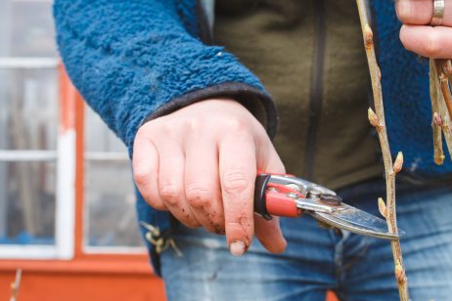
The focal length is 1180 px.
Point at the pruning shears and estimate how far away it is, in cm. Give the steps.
Position in the image: (314, 205)
Edge pixels: (254, 186), (398, 234)
Apparent span = √((398 - 254)² + (234 - 186)²) = 152 px
Real span ≈ 10.7 cm
Distance = focal length · real span / apparent span = 1180 · 10.7 / 152 = 83.1 cm
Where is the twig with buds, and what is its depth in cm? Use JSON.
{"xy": [437, 68], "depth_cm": 79.2}
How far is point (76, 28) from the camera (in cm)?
108.0
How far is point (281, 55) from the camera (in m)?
1.20
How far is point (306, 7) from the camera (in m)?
1.19
